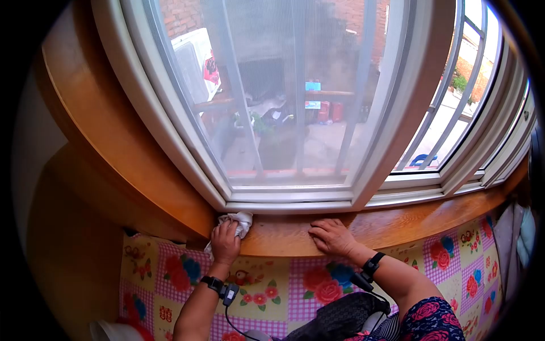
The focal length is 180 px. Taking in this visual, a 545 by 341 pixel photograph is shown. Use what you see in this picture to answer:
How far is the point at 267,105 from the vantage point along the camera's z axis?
8.393 ft

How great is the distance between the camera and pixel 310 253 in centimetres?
46.1

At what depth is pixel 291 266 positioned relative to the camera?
58.3cm

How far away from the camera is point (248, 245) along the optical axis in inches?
18.77

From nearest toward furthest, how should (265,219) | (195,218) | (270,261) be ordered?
(195,218), (265,219), (270,261)

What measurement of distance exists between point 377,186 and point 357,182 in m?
0.07

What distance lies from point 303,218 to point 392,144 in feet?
1.14

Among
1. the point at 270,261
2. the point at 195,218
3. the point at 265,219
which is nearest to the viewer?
the point at 195,218

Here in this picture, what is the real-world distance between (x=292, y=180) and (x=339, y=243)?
28.9 cm

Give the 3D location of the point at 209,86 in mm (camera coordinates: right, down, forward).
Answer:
(-470, -580, 1051)

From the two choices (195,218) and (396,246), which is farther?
(396,246)

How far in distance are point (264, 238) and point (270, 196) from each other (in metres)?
0.13

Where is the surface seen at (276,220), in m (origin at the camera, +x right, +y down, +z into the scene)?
(-0.001, 0.152, 0.513)

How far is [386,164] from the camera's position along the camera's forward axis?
292 mm

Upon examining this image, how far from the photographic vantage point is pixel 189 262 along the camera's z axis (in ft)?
2.01

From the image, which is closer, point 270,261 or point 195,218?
point 195,218

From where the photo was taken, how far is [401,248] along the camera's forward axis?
0.56 meters

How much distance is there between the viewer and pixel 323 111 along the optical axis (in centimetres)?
241.0

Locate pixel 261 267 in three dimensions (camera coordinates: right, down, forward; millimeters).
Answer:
(-57, 366, 589)

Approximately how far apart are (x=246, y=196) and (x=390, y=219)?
474 mm

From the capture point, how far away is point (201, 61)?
2.983 ft

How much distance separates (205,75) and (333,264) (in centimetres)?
128.8

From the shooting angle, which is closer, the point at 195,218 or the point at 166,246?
the point at 195,218
